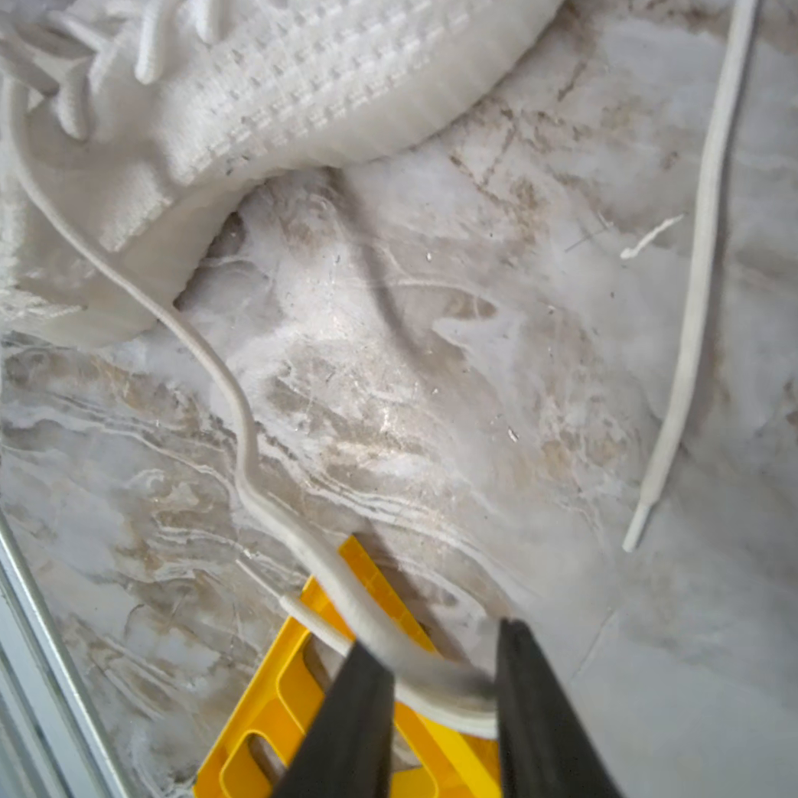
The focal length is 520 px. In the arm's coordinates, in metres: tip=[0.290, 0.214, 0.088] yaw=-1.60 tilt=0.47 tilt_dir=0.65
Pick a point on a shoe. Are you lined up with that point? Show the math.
Shoe: pixel (285, 35)
Going straight down, the gripper lands at: (518, 502)
Error right in the image ~ -0.050 m
Error up in the image ~ 0.119 m
Image right, in the arm's axes = (cos(yaw), sin(yaw)) = (cos(-1.60), sin(-1.60)) = (-0.029, -1.000)
Image up, in the arm's axes = (-sin(yaw), cos(yaw)) = (1.000, -0.029)
Move = error right * image right + error up * image up = -0.050 * (-0.029, -1.000) + 0.119 * (1.000, -0.029) = (0.120, 0.047) m
Goal = tip + move = (0.290, 0.214) + (0.120, 0.047) = (0.410, 0.261) m
Distance to move = sqrt(0.120**2 + 0.047**2) = 0.129 m
Lined up (within 0.02 m)? 0.129 >= 0.02, so no
